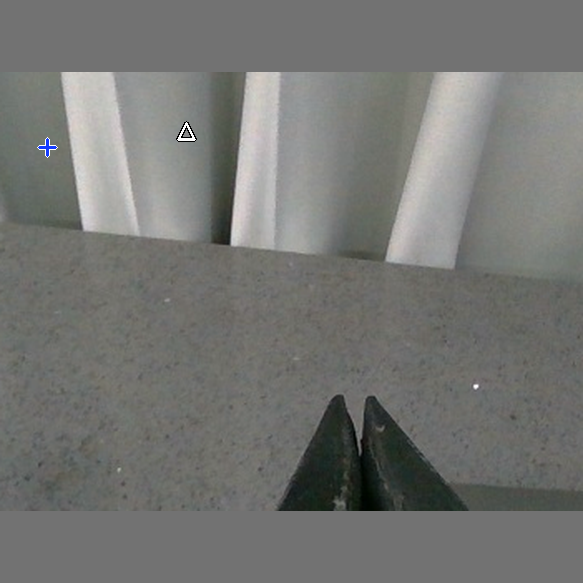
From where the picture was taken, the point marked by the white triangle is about 50cm away.
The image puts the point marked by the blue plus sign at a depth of 54cm.
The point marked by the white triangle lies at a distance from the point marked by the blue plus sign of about 13cm.
